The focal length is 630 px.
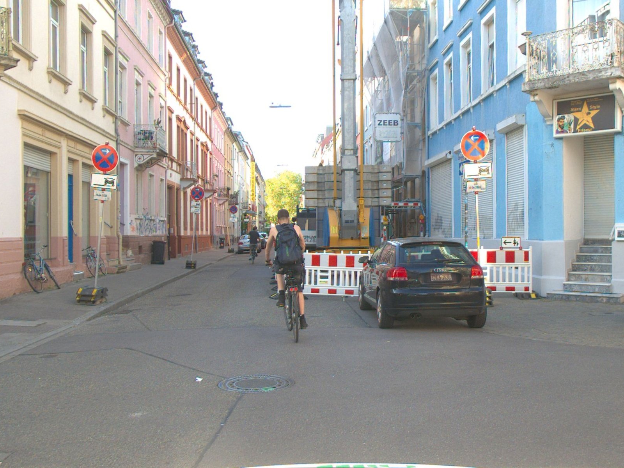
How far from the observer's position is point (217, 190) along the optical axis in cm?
5739

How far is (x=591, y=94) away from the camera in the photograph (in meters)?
13.2

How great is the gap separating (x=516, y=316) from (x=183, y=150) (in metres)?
30.3

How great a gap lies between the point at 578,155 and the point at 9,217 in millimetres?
12765

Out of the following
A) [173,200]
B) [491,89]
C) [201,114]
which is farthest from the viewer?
[201,114]

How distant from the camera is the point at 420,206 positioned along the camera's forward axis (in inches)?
994

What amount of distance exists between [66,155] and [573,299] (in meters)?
13.7

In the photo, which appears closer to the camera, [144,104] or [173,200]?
[144,104]

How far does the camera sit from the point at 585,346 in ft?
27.1

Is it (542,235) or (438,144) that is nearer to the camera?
(542,235)

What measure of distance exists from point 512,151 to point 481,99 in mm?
2925

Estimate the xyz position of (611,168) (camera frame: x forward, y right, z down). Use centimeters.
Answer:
(1404, 678, -141)

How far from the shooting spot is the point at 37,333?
1061cm

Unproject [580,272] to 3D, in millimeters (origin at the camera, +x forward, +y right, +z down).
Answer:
(13431, 5812, 791)

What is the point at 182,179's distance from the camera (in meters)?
37.4

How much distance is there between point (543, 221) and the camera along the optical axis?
46.0 ft

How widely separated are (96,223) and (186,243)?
18.1 metres

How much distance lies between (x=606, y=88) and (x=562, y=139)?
132 centimetres

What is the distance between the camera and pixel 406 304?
380 inches

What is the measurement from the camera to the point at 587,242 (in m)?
14.3

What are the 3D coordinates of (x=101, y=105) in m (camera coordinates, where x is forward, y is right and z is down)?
(21.41, -7.06, -4.11)

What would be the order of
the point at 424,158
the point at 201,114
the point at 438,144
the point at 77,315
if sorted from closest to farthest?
the point at 77,315 → the point at 438,144 → the point at 424,158 → the point at 201,114
